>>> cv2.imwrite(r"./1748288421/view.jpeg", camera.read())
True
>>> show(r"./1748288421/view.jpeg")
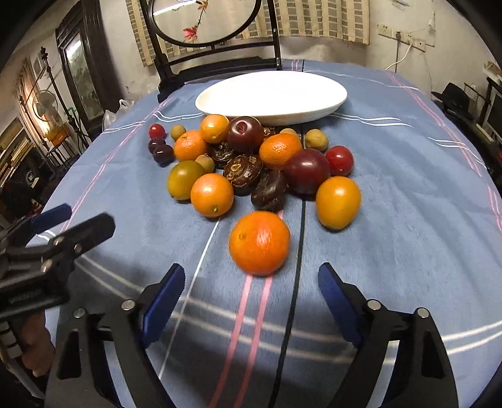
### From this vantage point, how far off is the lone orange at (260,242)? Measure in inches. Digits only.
4.5

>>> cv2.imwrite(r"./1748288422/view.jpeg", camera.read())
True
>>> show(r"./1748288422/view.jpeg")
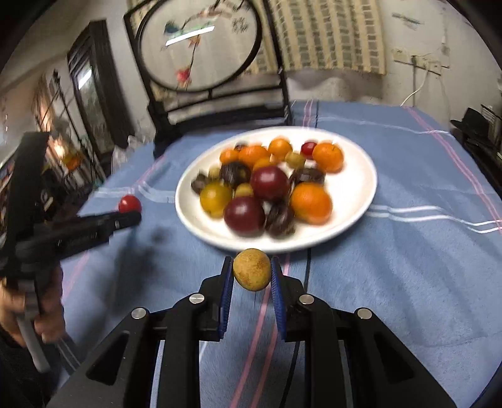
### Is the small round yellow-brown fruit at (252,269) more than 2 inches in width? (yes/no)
No

